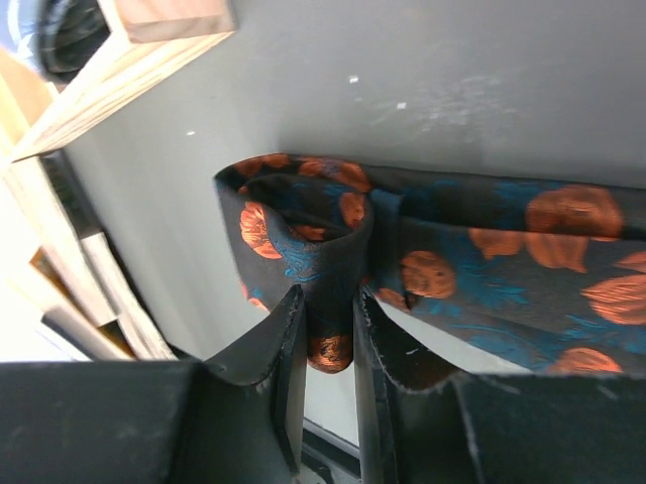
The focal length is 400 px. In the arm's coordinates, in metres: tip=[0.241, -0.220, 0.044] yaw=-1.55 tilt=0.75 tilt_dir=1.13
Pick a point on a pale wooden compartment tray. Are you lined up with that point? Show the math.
Pale wooden compartment tray: pixel (157, 35)
Going straight down, the gripper lands at: (381, 254)
Error right in the image ≈ -0.078 m
Error up in the image ≈ 0.084 m
Image right, in the arm's axes = (cos(yaw), sin(yaw)) = (cos(-1.55), sin(-1.55)) = (0.021, -1.000)
Image up, in the arm's axes = (-sin(yaw), cos(yaw)) = (1.000, 0.021)
Move = error right × image right + error up × image up = -0.078 × (0.021, -1.000) + 0.084 × (1.000, 0.021) = (0.082, 0.080) m
New position = tip + move = (0.241, -0.220) + (0.082, 0.080) = (0.323, -0.140) m
Distance to move = √(0.082² + 0.080²) = 0.115 m
Lined up (within 0.02 m)? 0.115 ≥ 0.02, so no
